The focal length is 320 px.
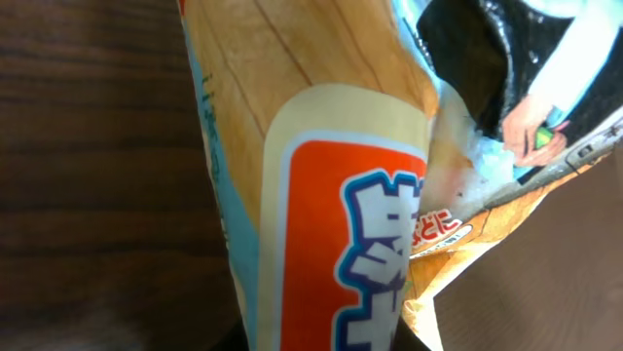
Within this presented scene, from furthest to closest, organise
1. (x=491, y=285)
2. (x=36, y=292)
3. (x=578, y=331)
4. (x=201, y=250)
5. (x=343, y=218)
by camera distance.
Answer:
1. (x=578, y=331)
2. (x=491, y=285)
3. (x=201, y=250)
4. (x=36, y=292)
5. (x=343, y=218)

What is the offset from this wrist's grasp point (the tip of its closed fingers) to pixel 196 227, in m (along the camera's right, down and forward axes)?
(-0.047, -0.013, 0.032)

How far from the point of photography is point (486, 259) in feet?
0.83

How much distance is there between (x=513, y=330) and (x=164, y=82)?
0.32 meters

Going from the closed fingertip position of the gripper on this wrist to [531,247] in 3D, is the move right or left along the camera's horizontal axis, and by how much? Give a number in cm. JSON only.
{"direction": "right", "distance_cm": 21.4}

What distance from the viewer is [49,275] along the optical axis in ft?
0.33

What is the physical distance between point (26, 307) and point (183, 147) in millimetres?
71

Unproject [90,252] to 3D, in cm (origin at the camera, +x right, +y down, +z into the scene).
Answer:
(-7.6, 2.6, 10.7)

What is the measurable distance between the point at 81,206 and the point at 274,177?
0.282 feet

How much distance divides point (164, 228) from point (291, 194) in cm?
8.2

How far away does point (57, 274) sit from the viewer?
10.2 centimetres

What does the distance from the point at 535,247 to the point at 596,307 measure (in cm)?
18.3

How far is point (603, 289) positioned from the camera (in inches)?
16.31

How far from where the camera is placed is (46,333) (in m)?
0.10

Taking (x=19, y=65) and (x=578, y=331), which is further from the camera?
(x=578, y=331)

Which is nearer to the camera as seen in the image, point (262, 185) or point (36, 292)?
point (262, 185)

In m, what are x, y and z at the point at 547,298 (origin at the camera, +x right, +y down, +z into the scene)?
(0.235, 0.123, 0.313)

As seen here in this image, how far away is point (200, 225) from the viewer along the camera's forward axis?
12.9cm

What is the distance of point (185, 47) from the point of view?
13.2 centimetres

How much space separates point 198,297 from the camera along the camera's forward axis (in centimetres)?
12.5

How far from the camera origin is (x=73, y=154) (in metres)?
0.11

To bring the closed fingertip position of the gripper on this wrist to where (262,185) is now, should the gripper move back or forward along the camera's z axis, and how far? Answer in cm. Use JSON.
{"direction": "back", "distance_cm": 3.3}

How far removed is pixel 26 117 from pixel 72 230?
0.04 metres

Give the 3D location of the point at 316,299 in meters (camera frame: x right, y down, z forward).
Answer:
(0.001, 0.024, 0.061)

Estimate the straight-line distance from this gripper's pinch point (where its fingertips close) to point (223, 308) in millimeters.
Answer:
55

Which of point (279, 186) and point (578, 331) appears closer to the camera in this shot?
point (279, 186)

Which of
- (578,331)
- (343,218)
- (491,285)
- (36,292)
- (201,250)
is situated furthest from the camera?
(578,331)
